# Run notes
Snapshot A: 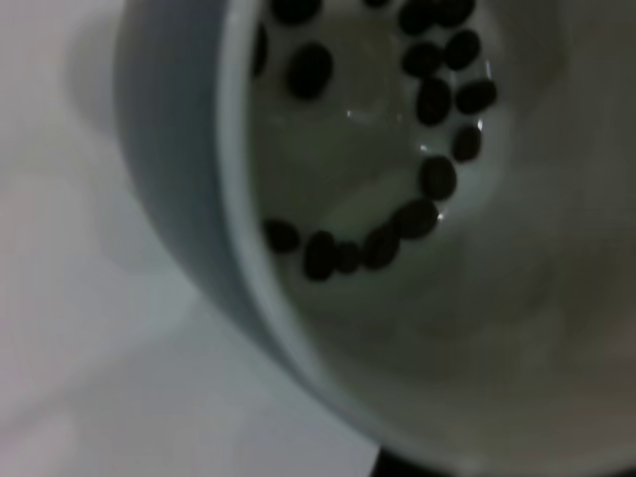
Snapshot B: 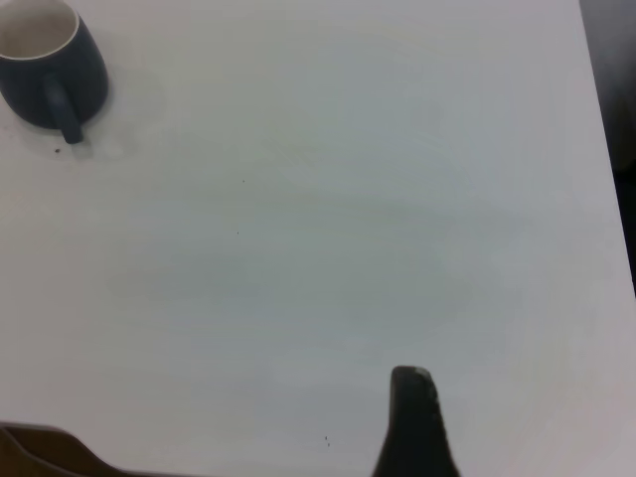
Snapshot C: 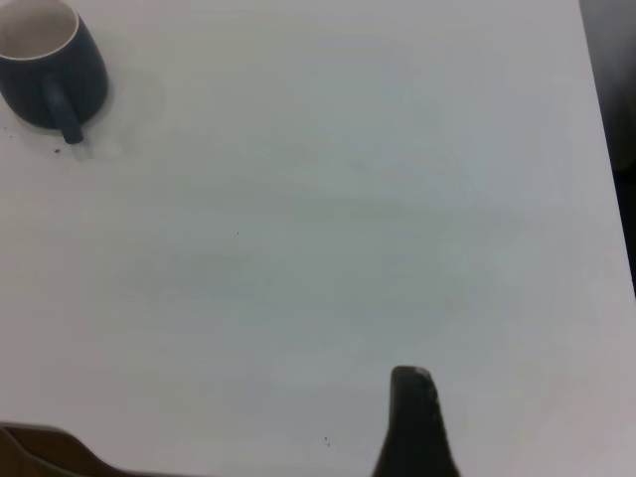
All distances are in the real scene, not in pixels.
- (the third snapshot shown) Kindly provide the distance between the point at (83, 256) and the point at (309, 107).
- Around 25 centimetres.
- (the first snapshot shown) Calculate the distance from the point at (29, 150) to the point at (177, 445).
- 8 centimetres or so.
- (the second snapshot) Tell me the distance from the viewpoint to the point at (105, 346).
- Approximately 47 centimetres.
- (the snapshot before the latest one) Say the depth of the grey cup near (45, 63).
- Looks like 50 centimetres.
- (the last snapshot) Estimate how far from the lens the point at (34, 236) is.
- Approximately 51 centimetres.
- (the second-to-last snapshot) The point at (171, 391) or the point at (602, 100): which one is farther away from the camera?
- It's the point at (602, 100).
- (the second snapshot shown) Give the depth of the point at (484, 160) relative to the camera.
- Looks like 57 centimetres.
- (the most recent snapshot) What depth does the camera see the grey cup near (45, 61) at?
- Somewhere near 49 centimetres.
